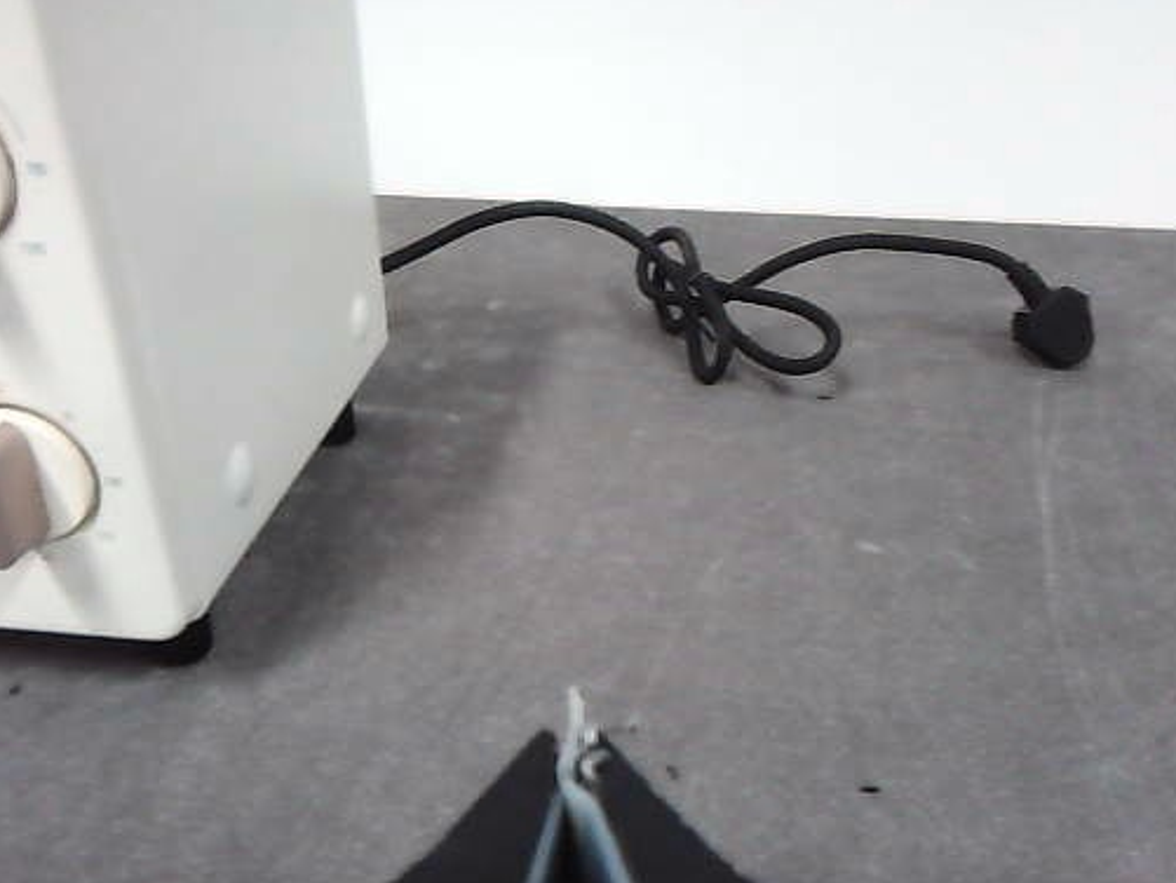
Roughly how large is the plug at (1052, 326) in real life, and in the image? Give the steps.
Actual size ≈ 3.5 cm
Edge pixels: (1052, 292), (1052, 367)
Apparent size = 367 - 292 = 75 px
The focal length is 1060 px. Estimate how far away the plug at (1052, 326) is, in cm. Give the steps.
Distance = focal length * actual size / apparent size = 1060 * 3.5 / 75 = 49.5 cm
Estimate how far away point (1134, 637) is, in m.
0.34
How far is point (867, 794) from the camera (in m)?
0.28
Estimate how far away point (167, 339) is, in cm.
26.2
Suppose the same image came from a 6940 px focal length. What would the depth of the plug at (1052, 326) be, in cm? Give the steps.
Distance = focal length * actual size / apparent size = 6940 * 3.5 / 75 = 323.9 cm
